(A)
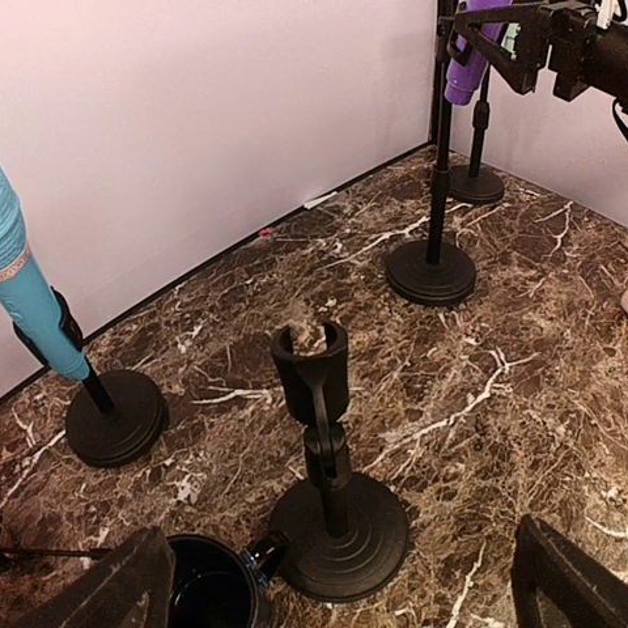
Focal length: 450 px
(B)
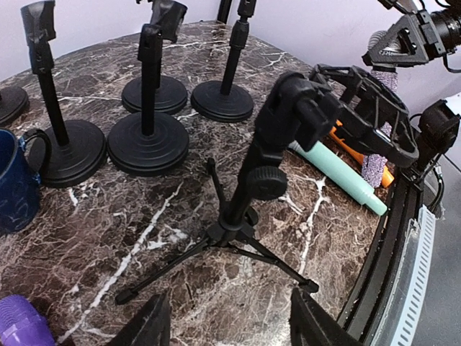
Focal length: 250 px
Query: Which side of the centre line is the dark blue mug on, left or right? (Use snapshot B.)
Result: Left
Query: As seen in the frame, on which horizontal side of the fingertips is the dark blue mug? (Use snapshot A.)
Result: Left
